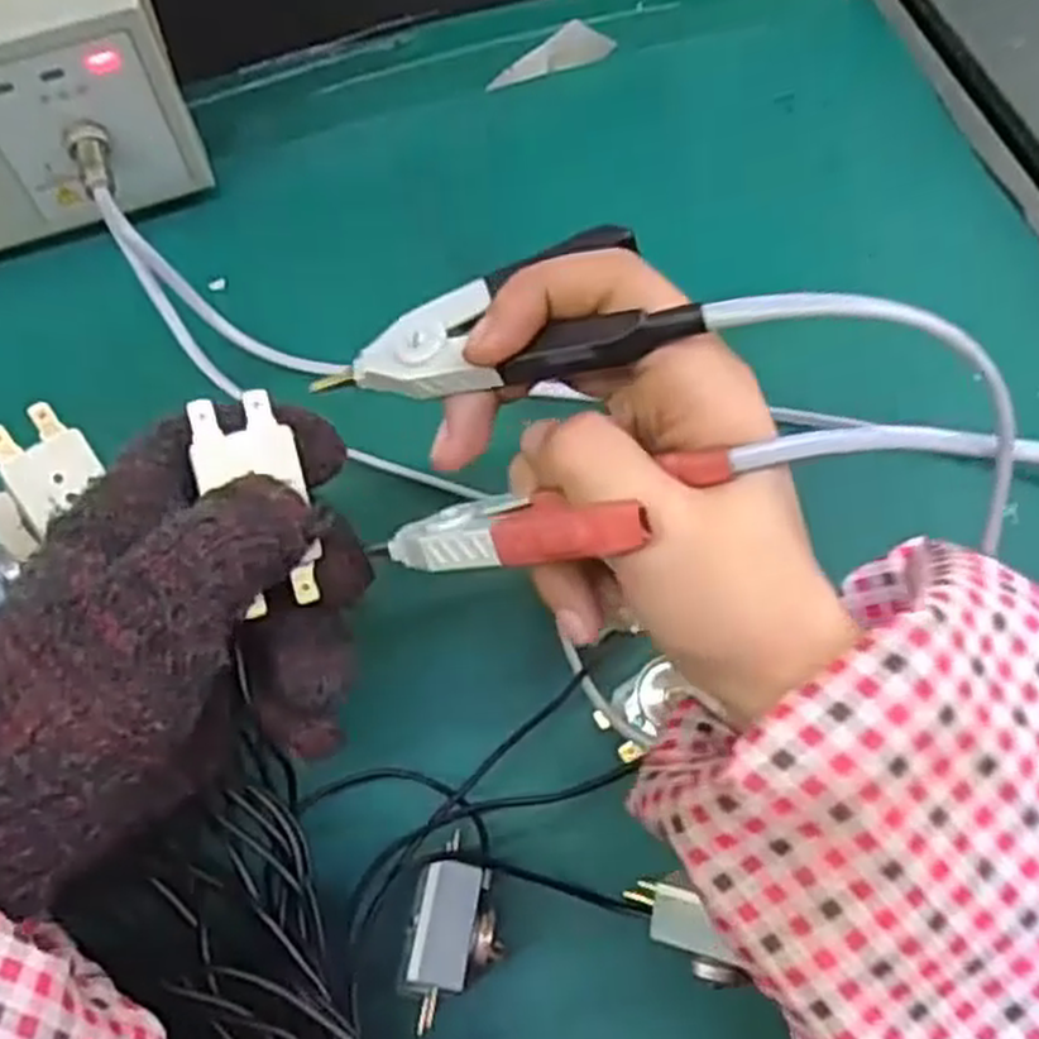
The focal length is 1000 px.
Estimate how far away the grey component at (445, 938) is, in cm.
31.0
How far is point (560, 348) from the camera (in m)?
0.24
